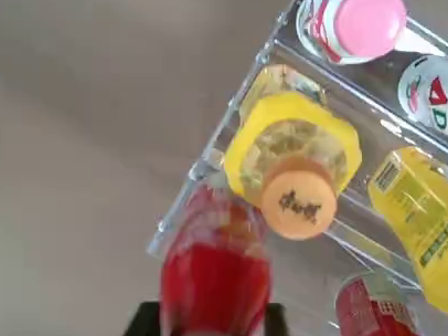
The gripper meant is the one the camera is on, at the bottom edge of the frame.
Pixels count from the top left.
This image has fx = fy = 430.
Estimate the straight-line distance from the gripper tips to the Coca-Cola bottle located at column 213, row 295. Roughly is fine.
Looks like 0.02 m.
